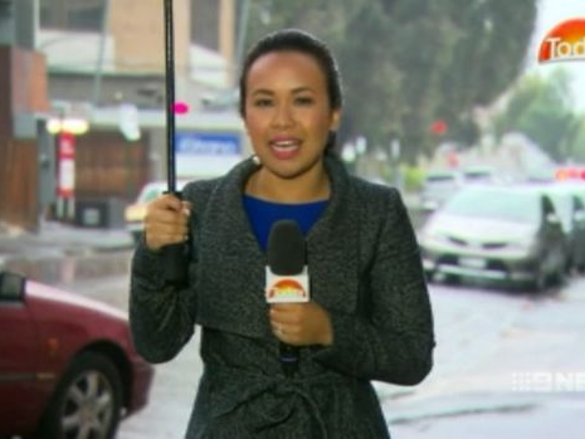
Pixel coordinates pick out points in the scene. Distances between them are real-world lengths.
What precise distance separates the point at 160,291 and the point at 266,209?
0.93ft

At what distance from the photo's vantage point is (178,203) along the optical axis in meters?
3.08

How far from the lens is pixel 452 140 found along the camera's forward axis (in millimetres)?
60060

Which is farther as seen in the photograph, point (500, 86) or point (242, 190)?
point (500, 86)

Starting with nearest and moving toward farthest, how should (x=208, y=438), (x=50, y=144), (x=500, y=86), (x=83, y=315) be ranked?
(x=208, y=438)
(x=83, y=315)
(x=50, y=144)
(x=500, y=86)

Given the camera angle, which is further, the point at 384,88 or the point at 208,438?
the point at 384,88

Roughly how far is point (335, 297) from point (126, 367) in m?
5.33

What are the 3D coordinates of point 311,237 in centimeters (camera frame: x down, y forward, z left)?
(4, 308, -4)

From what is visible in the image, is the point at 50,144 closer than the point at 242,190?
No

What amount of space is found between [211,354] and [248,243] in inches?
9.4

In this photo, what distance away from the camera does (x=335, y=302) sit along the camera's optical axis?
10.1 ft

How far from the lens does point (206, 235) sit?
3.13m

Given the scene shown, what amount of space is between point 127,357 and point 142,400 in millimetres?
315

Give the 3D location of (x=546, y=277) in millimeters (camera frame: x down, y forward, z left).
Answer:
(827, 21923, -3630)

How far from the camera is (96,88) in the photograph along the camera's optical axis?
45630 millimetres

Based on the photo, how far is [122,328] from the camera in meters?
8.23

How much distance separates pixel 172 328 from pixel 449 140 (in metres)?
57.1

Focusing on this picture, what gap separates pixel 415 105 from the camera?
5405 cm

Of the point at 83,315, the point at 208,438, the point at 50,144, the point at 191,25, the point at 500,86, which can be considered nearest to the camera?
the point at 208,438

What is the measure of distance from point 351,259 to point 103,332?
5.08 meters

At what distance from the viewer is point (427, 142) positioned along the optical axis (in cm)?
5659

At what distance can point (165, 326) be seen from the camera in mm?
3128

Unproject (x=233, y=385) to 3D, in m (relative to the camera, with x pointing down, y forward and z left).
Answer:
(0.33, 3.06, 0.12)
